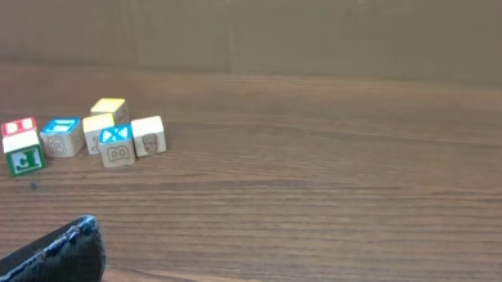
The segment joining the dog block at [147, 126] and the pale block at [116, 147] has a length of 3.8 cm.
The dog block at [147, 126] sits 44.1 cm from the camera.
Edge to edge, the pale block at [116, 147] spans 3.2 cm.
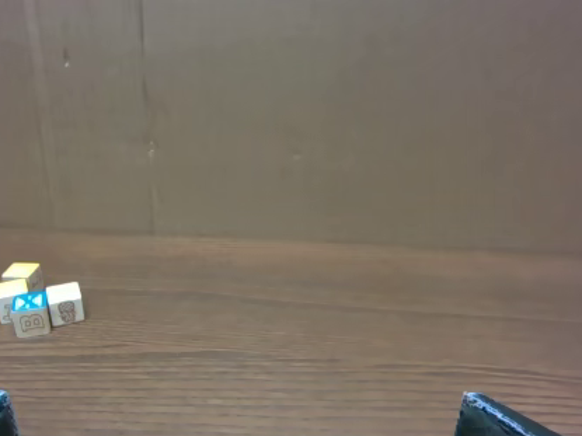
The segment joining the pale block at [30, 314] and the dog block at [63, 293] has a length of 3.8 cm.
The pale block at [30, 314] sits 41.5 cm from the camera.
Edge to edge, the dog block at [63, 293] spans 3.0 cm.
